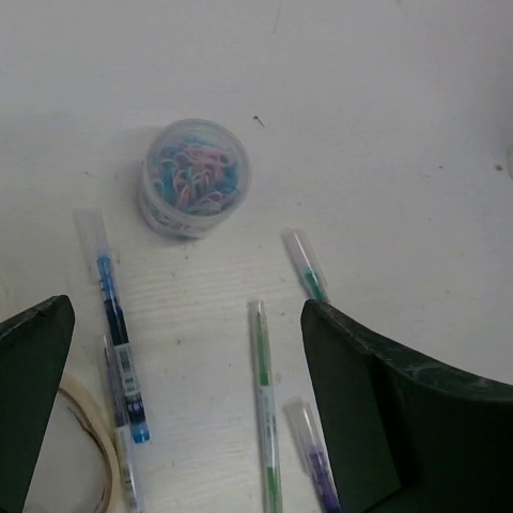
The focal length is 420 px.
Which side of the fingers is the purple pen located at 299,416 on, and how far over, in meters? Round it. 0.07 m to the right
How far off are the gripper fingertips from the blue pen located at 91,227, in meters? Round it. 0.13 m
from the fingertips, is the green pen located at 257,312 under 0.26 m away yes
how far ahead of the gripper tips is the purple pen located at 299,416 along its axis
I need it in meters. Round it. 0.01 m
